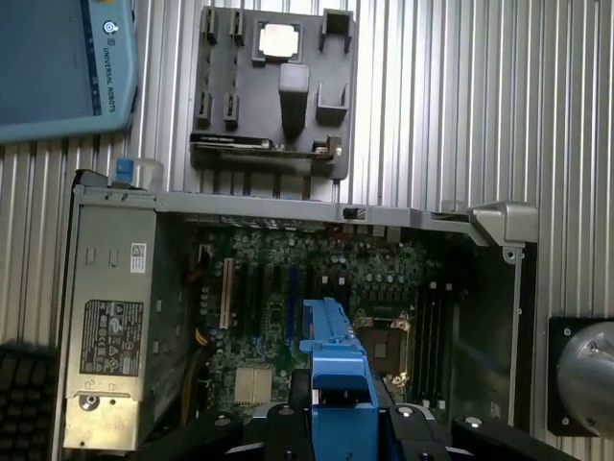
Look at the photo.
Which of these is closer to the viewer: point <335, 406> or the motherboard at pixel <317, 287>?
point <335, 406>

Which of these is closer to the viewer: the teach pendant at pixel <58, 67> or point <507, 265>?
point <507, 265>

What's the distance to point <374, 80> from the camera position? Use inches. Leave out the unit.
20.0

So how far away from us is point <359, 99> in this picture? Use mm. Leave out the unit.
508

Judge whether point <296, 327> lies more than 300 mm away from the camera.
yes

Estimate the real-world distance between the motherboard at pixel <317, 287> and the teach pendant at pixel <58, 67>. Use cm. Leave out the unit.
42.2

